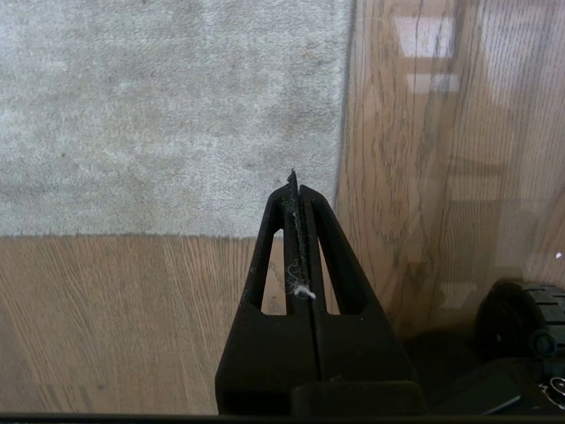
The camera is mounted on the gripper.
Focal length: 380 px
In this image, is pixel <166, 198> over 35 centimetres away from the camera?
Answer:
Yes
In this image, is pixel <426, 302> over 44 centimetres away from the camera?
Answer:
Yes
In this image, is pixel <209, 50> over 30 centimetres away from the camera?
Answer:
Yes
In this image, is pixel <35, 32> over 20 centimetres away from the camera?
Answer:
Yes
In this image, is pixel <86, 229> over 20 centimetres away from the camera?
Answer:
Yes
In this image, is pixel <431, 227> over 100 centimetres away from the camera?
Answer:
No
